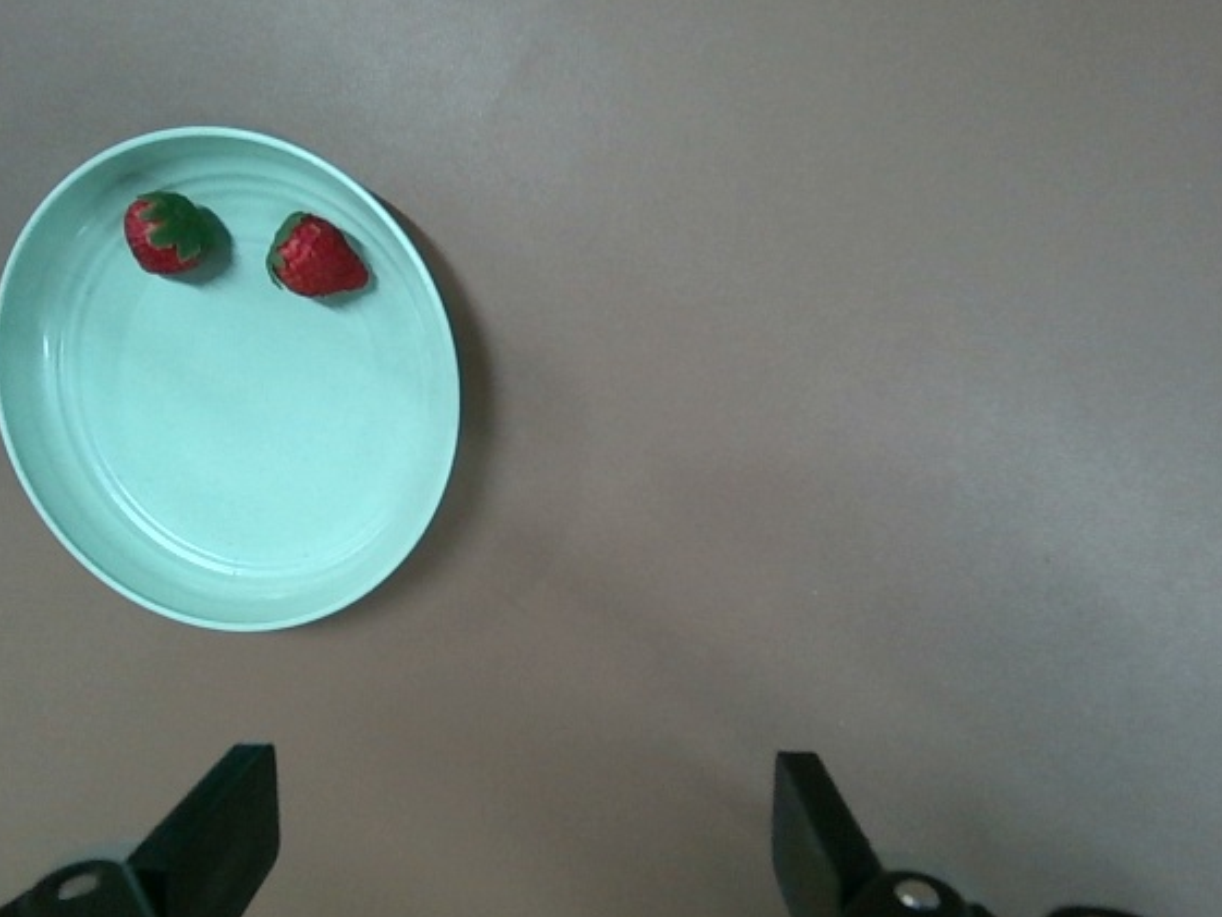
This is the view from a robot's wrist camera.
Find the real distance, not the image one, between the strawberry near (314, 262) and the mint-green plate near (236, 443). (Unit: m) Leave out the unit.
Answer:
0.092
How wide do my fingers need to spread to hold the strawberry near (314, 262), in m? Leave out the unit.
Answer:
0.036
